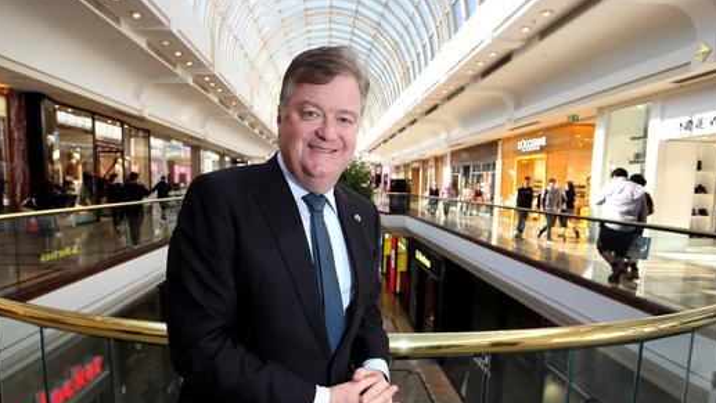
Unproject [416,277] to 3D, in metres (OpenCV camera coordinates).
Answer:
(2.55, 3.40, 17.35)

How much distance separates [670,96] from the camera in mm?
9111

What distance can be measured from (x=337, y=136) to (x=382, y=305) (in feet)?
67.6

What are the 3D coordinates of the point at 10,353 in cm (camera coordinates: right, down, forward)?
(-382, 167, 393)

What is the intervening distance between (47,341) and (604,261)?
7.19 metres

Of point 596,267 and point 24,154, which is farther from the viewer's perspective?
point 24,154

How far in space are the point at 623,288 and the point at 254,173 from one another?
6.35 meters

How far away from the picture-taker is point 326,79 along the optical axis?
41.8 inches

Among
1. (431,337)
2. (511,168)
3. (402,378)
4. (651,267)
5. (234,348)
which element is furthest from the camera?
(511,168)

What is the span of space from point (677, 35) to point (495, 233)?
5614 millimetres

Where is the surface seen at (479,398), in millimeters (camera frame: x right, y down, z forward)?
(469, 766, 1547)

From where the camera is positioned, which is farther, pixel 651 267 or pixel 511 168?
pixel 511 168

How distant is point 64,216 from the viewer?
590 centimetres

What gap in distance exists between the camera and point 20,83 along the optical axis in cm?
801

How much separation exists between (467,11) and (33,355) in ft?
57.0

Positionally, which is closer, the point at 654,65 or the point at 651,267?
the point at 651,267

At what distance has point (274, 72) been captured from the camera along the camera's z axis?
121 ft

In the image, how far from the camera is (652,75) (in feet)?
28.3

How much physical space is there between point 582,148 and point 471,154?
9.60 m

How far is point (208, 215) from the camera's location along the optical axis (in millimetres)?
954

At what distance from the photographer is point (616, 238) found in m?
6.14

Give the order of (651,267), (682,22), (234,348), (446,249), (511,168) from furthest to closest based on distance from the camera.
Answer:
(511,168) → (446,249) → (682,22) → (651,267) → (234,348)

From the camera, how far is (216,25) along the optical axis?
17.6 meters
